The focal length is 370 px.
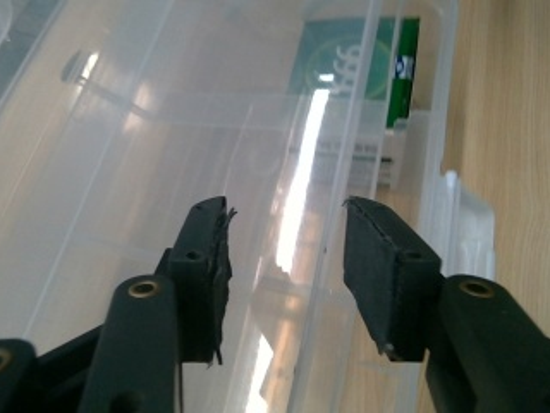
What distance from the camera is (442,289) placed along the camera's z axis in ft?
0.269

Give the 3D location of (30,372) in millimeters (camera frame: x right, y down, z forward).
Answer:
(-36, 24, 51)

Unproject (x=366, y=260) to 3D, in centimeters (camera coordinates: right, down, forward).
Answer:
(2.5, 1.5, 10.3)

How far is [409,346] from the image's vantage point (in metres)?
0.089

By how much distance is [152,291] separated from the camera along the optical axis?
0.066 m

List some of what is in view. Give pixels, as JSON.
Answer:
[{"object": "green packet", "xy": [351, 59]}, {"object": "box", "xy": [440, 88]}]

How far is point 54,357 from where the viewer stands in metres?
0.059

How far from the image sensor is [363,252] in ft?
0.355

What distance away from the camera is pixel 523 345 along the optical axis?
0.065 m

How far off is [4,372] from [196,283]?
0.033 meters

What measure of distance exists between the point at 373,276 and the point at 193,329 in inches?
1.87

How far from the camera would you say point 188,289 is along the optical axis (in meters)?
0.072

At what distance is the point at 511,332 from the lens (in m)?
0.068

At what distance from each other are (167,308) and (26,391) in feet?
0.073
